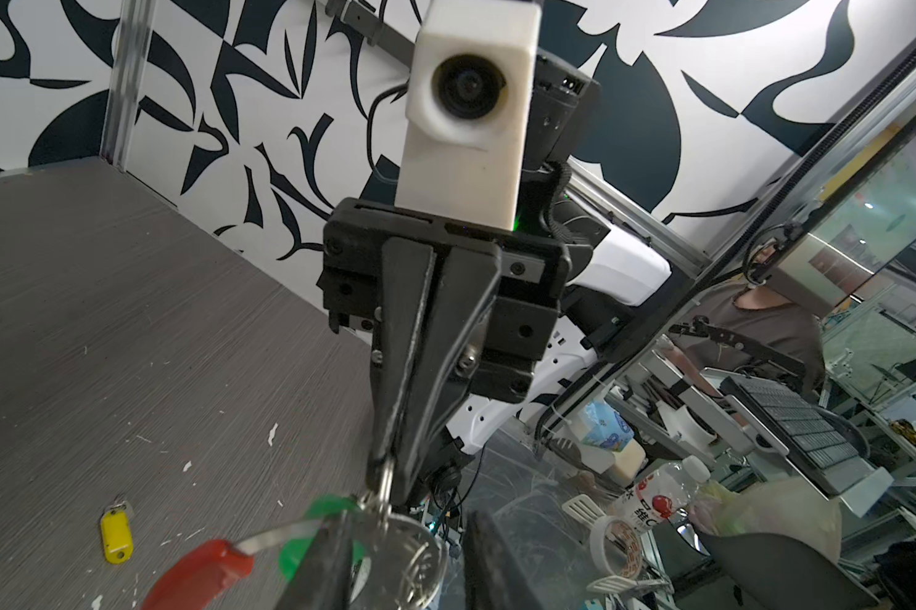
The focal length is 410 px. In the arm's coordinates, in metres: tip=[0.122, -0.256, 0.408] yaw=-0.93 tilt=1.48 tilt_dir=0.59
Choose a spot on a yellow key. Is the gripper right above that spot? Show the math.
Yellow key: pixel (116, 526)
Spot straight below the gripper: below the image
Error right in the image: about -0.103 m
Error up in the image: about 0.176 m
Image right, in the arm's axes = (cos(yaw), sin(yaw)) = (cos(-0.93), sin(-0.93)) = (0.598, -0.802)
Image up, in the arm's axes = (-sin(yaw), cos(yaw)) = (0.802, 0.598)
Move = error right * image right + error up * image up = -0.103 * (0.598, -0.802) + 0.176 * (0.802, 0.598) = (0.080, 0.188) m
Target = tip + move = (0.122, -0.256) + (0.080, 0.188) = (0.202, -0.068) m
Distance to move = sqrt(0.080^2 + 0.188^2) = 0.204 m
Lined up (within 0.02 m)? 0.204 >= 0.02, so no
